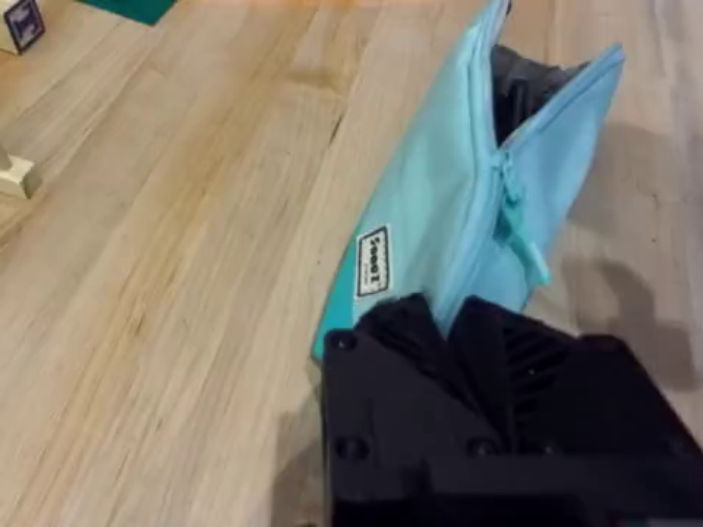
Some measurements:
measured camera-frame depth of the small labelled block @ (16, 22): 32.1 cm.
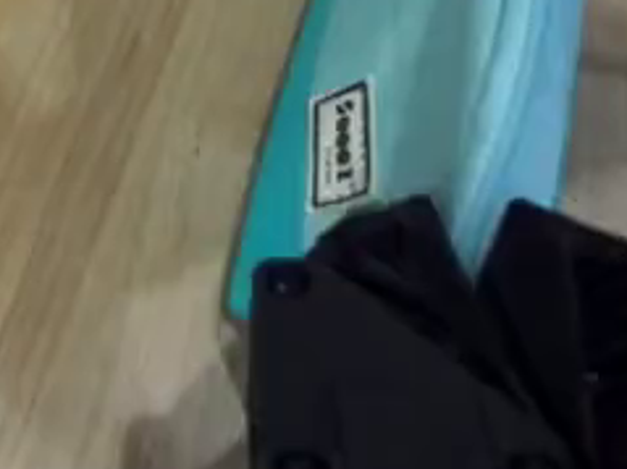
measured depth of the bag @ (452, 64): 21.5 cm.
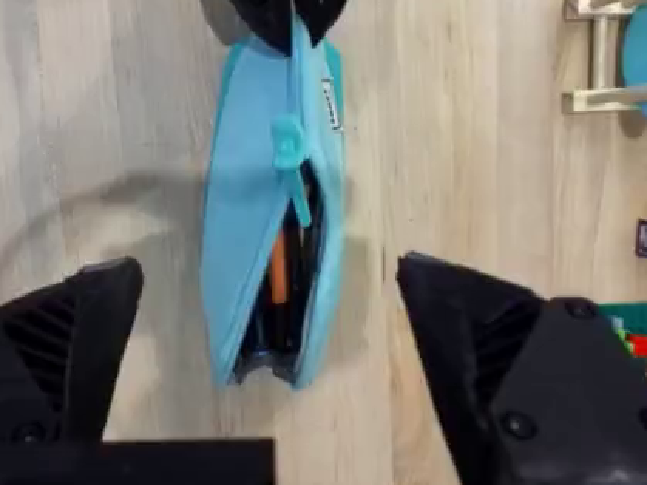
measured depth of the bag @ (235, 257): 33.0 cm.
